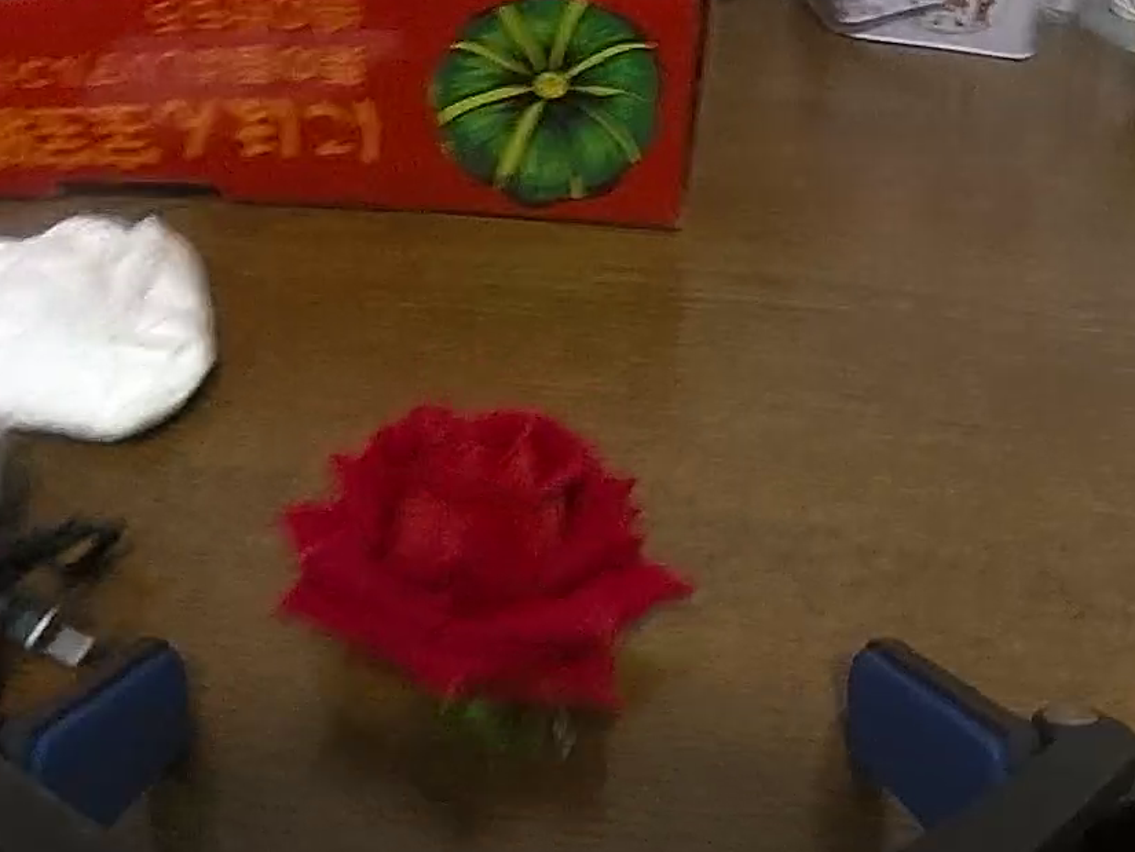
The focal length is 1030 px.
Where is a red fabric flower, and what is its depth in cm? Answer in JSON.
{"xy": [476, 551], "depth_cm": 13.9}
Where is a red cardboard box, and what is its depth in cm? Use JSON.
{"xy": [537, 86], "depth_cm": 25.1}
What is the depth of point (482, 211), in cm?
27.7
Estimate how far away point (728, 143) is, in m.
0.324
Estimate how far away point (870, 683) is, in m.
0.127
